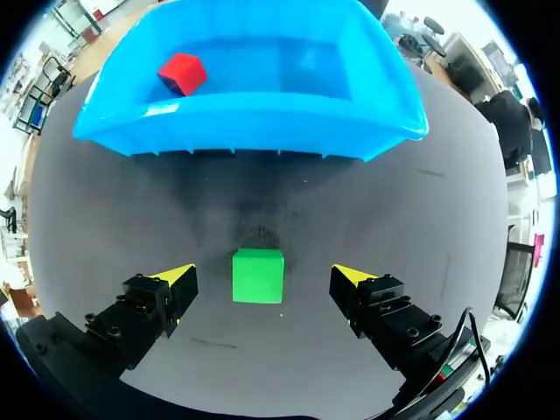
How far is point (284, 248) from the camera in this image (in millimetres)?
131

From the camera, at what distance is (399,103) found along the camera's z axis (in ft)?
0.257

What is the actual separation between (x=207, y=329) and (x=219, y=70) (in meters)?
0.237

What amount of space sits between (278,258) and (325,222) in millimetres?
50

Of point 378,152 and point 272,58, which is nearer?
point 378,152

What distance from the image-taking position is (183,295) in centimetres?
8.4

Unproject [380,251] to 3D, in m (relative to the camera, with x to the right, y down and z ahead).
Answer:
(0.091, 0.039, 0.131)

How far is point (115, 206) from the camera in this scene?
0.446ft

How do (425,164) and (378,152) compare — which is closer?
(378,152)

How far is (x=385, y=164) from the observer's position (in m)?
0.137

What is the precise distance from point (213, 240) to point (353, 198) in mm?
113

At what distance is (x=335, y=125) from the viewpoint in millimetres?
86

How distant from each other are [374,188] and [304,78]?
11.7 cm

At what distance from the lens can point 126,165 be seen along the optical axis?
0.455 feet

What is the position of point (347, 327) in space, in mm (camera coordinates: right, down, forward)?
(68, 108, 125)

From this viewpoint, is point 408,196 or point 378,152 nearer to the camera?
point 378,152

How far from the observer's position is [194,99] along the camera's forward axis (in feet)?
0.215

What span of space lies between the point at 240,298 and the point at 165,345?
0.124 metres

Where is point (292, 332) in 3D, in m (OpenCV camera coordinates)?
(0.018, 0.106, 0.125)

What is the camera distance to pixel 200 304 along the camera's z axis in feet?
0.418

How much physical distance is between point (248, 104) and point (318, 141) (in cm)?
5.9
